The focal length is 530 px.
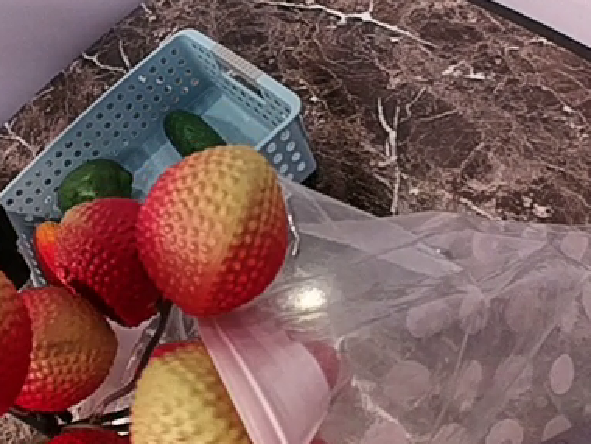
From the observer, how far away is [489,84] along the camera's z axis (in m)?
0.475

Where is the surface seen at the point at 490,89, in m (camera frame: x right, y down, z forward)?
(0.185, -0.124, 0.471)

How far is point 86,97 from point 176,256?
0.646 m

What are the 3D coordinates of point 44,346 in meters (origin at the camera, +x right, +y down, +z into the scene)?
(-0.065, 0.033, 0.125)

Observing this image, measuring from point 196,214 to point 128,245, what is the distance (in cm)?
3.3

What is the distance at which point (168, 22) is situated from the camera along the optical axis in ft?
2.295

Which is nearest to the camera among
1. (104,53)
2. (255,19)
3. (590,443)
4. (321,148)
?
(590,443)

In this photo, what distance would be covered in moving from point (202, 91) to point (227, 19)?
13.8 centimetres

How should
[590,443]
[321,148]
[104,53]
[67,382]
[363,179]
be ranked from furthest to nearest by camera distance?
[104,53] > [321,148] > [363,179] > [590,443] > [67,382]

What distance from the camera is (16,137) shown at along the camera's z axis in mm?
690

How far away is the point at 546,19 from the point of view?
0.495 metres

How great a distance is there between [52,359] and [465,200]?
1.201 feet

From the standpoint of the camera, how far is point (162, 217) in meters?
0.115

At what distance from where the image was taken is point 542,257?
34.3 centimetres

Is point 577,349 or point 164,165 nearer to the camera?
point 577,349

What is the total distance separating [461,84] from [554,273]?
0.741 feet

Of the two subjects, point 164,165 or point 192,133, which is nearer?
point 192,133

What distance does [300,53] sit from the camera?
576 millimetres

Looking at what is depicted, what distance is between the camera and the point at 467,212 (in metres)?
0.420

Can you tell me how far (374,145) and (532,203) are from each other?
15.4 cm

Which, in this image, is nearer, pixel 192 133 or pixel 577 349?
pixel 577 349

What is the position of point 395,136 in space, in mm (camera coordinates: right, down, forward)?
(92, -78, 480)

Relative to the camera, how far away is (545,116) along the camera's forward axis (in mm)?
438
